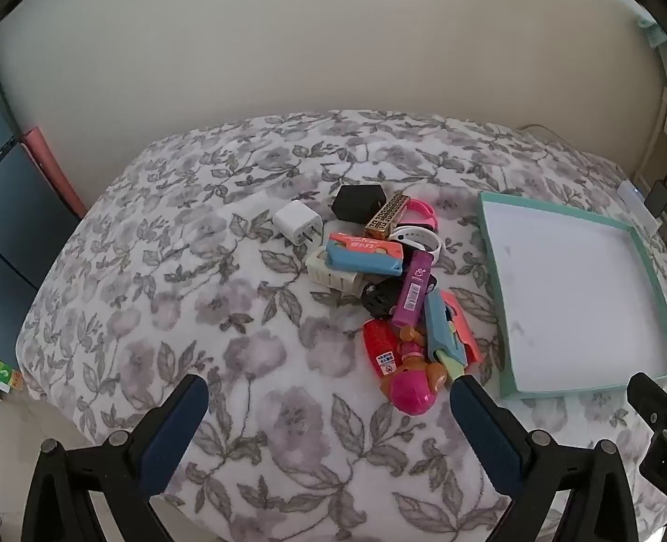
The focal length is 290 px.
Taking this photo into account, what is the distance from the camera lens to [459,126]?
0.456m

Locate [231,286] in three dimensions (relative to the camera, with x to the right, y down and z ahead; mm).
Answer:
(-113, 16, 303)

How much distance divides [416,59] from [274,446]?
0.644m

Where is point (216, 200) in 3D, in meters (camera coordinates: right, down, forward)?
(-0.178, -0.111, 0.407)

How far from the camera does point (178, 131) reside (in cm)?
66.8

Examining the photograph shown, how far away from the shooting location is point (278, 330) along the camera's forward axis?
10.37 inches

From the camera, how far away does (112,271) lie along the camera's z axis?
1.178 ft

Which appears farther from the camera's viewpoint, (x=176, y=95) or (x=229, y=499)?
(x=176, y=95)

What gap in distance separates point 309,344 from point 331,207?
15.9 cm

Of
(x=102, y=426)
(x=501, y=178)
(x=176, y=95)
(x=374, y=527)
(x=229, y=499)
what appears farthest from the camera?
(x=176, y=95)

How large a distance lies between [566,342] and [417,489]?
0.199 meters

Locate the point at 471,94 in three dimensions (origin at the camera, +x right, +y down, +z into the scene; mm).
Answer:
(278, -365, 453)

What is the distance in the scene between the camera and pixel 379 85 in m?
0.497

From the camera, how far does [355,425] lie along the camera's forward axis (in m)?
0.204

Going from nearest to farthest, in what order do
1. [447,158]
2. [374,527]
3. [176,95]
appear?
[374,527] < [447,158] < [176,95]

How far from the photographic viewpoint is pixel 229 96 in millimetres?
572

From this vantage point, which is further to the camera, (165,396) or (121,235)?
(121,235)

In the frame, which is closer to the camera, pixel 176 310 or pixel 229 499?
pixel 229 499

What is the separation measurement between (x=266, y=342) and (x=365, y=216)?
0.169m

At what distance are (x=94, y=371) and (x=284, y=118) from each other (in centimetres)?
58.4

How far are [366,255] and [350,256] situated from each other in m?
0.014

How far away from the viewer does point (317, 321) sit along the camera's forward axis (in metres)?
0.265

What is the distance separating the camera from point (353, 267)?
247 mm
